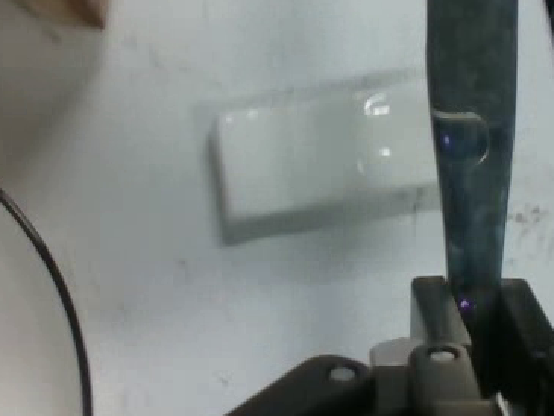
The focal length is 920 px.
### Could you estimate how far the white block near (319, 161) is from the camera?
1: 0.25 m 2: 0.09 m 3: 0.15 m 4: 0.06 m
1: 0.25 m

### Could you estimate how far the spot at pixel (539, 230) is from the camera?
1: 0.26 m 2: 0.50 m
1: 0.26 m

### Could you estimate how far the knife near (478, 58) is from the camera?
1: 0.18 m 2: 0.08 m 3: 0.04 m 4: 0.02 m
1: 0.18 m

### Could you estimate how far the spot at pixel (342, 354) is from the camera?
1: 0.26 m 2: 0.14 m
1: 0.26 m

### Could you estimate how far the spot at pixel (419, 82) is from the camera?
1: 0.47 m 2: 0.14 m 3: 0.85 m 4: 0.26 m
4: 0.26 m

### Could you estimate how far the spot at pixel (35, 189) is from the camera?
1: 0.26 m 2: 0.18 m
1: 0.26 m

